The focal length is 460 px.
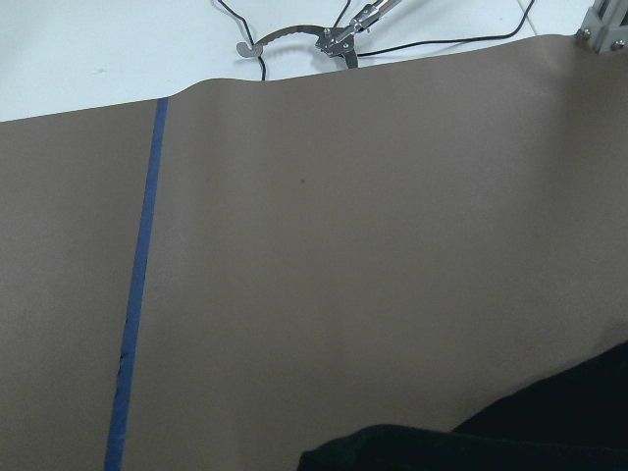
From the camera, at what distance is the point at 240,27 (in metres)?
0.63

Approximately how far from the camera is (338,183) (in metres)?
0.34

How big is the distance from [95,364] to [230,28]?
502mm

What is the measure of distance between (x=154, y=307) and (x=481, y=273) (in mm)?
216

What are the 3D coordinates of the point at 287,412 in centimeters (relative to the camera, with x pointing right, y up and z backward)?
(-1.6, -10.1, -26.3)

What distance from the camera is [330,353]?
277 millimetres

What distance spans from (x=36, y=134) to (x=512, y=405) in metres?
0.44

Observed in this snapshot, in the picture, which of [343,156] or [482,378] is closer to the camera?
[482,378]

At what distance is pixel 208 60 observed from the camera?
602 mm

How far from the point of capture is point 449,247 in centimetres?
30.4

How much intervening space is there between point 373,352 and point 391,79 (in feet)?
0.78

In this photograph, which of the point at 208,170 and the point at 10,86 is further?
the point at 10,86

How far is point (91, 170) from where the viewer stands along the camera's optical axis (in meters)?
0.38

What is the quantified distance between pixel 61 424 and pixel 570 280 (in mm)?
324

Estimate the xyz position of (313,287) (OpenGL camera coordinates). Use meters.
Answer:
(-0.001, -0.033, -0.301)

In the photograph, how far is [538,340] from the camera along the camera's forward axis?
26.6 cm

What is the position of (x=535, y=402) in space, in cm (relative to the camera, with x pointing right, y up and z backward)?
(12.0, -9.0, -24.8)

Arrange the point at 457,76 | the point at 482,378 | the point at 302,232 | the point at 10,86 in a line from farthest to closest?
the point at 10,86, the point at 457,76, the point at 302,232, the point at 482,378

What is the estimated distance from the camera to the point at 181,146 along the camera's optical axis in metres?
0.38

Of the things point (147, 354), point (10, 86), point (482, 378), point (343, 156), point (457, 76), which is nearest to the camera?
point (482, 378)

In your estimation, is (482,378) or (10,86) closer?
(482,378)

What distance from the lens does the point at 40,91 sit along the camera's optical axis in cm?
60.9
